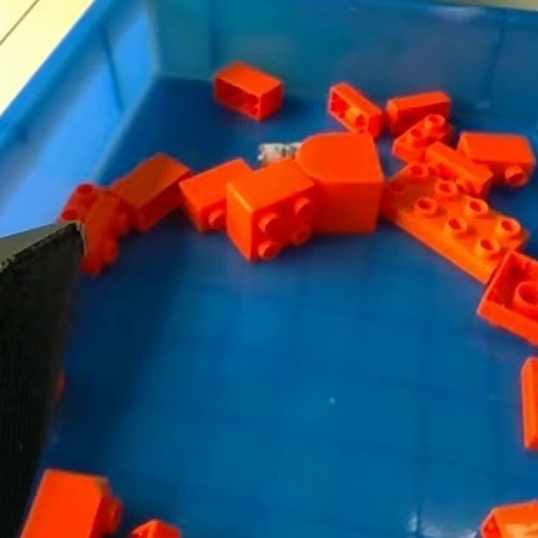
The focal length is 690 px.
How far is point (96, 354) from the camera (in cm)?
23.7
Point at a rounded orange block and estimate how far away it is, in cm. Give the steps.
Pixel: (341, 164)
Opposite edges: (341, 134), (341, 233)
Size in pixels = 233 - 134 = 99 px
Physical size ~ 4.0 cm
Distance from the camera = focal length * physical size / size in pixels = 690 * 4.0 / 99 = 27.9 cm
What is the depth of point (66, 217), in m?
0.269
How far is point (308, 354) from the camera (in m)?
0.240
